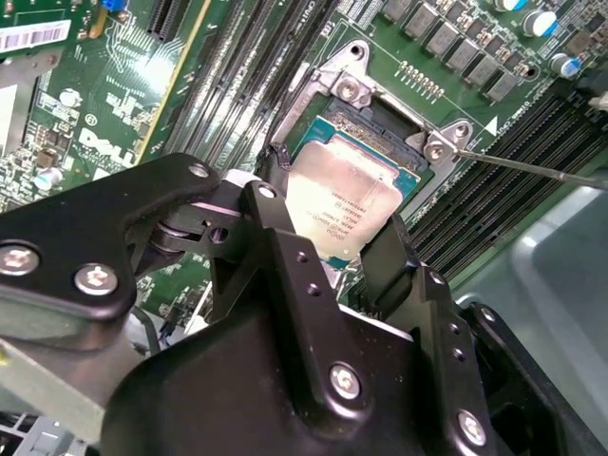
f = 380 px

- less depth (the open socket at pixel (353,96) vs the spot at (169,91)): the spot at (169,91)
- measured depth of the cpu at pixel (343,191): 15 cm
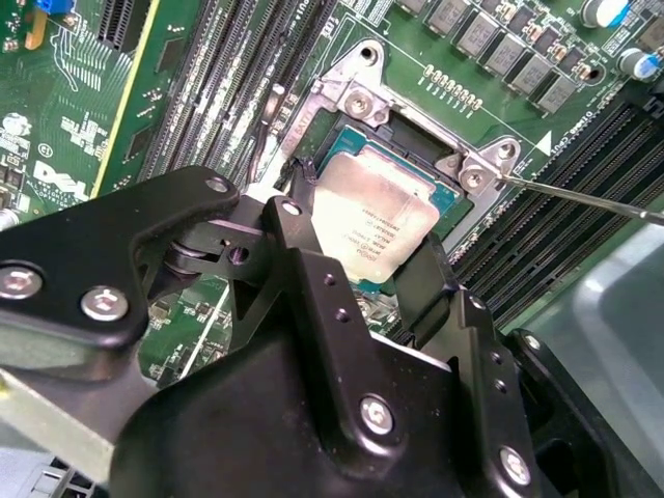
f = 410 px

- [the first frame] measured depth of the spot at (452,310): 11 cm
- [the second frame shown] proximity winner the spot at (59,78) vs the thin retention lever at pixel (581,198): the thin retention lever at pixel (581,198)
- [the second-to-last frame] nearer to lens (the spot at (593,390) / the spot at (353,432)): the spot at (353,432)
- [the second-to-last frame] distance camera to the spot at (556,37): 14 cm
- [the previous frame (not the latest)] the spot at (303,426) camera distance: 6 cm
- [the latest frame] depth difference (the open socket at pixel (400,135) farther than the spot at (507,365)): 4 cm
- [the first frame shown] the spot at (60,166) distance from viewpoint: 18 cm
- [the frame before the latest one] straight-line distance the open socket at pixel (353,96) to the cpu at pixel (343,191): 4 cm
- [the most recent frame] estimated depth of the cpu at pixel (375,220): 15 cm
